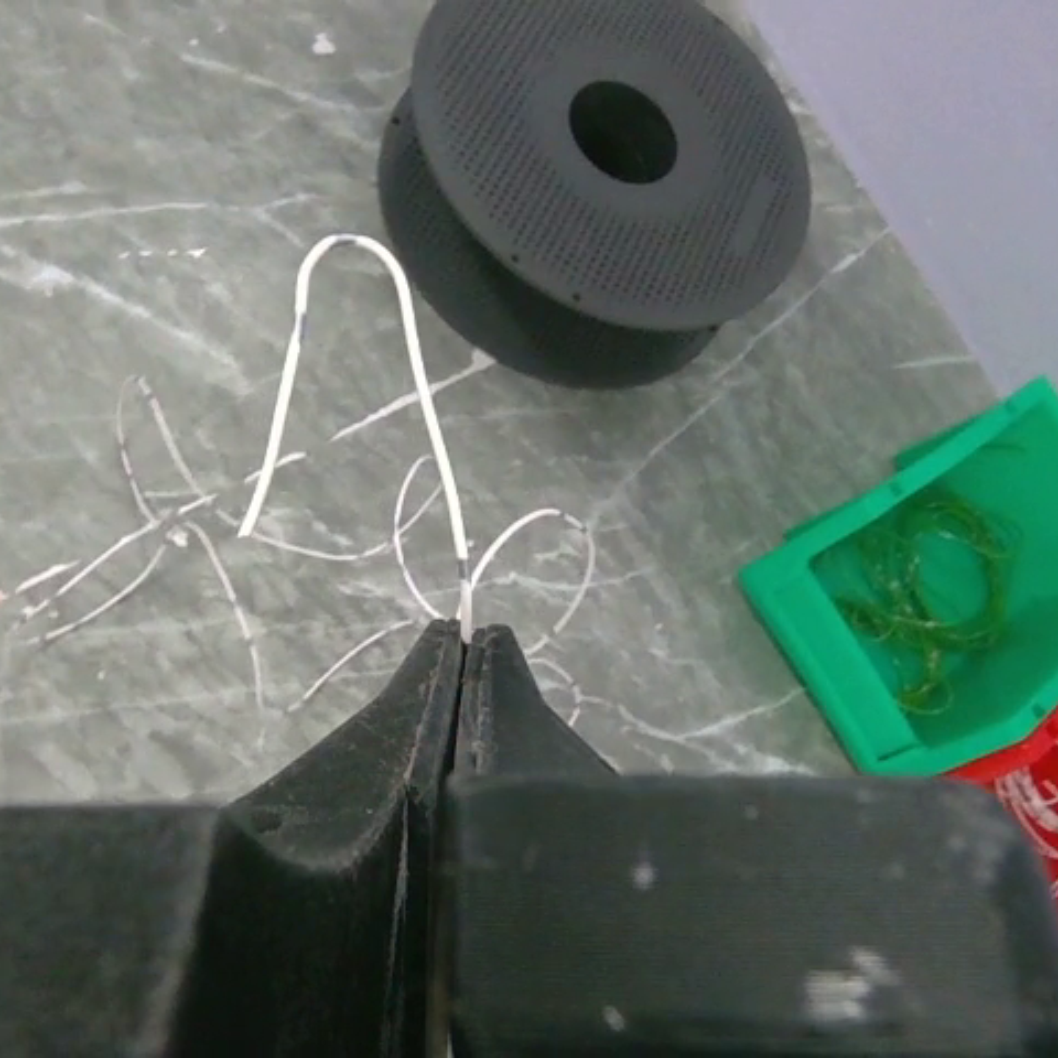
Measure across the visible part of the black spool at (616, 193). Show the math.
Actual size ≈ 20.5 cm
Edge pixels: (380, 193), (807, 193)
Size in the image = 807 − 380 = 427 px
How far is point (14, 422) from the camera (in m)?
0.371
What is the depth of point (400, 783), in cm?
8.4
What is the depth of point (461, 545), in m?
0.419
